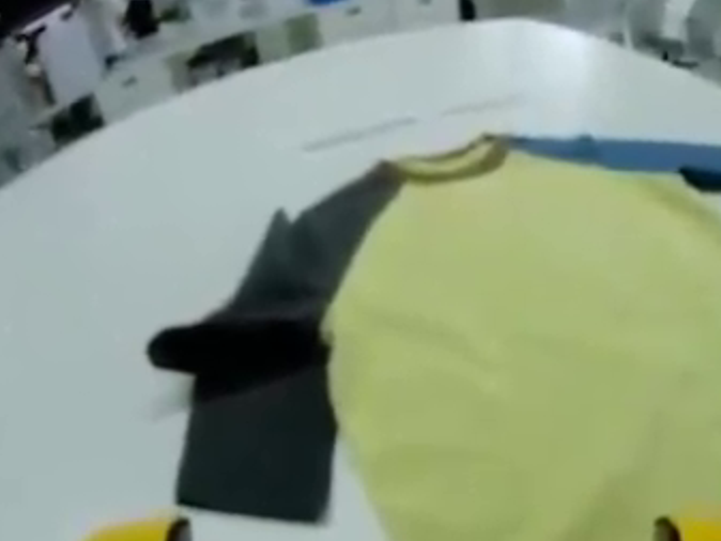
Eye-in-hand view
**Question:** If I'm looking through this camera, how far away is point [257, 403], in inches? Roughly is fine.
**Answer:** 10 in

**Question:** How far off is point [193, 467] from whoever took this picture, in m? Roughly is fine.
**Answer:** 0.22 m

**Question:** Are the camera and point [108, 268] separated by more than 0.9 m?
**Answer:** No

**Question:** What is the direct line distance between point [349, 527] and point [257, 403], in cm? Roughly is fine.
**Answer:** 9 cm

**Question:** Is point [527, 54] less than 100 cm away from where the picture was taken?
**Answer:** Yes

